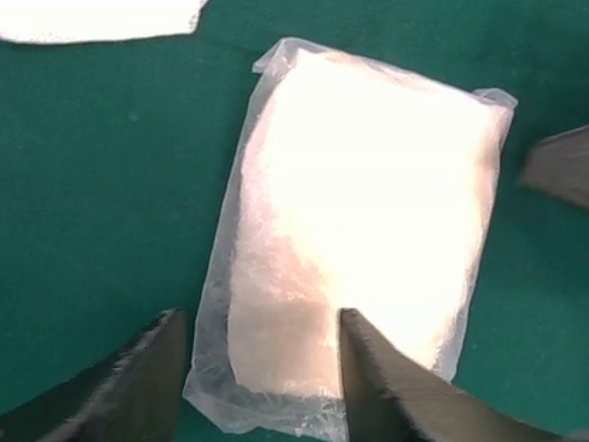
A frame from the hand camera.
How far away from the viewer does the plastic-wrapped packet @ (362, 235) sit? approximately 17.1 centimeters
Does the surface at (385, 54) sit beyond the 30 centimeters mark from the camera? no
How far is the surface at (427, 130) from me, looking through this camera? approximately 17.7 centimeters
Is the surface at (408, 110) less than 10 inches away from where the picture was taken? yes
